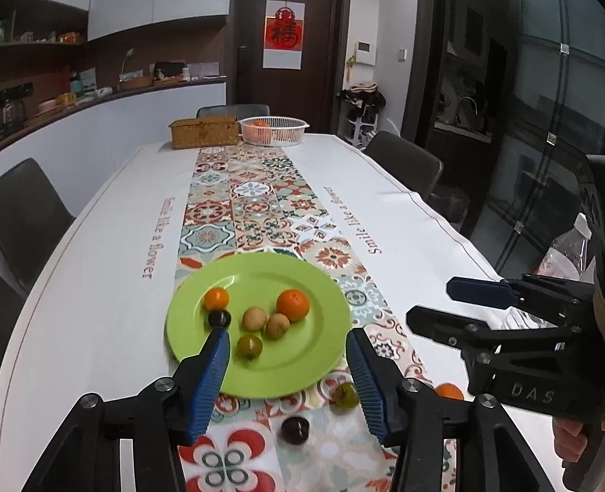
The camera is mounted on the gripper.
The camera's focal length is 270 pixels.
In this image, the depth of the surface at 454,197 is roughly 7 feet.
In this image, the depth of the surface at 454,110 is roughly 7 feet.
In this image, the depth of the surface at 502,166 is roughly 4 feet.
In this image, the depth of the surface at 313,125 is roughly 8 feet.
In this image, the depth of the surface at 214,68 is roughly 5 feet.
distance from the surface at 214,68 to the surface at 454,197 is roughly 7 feet
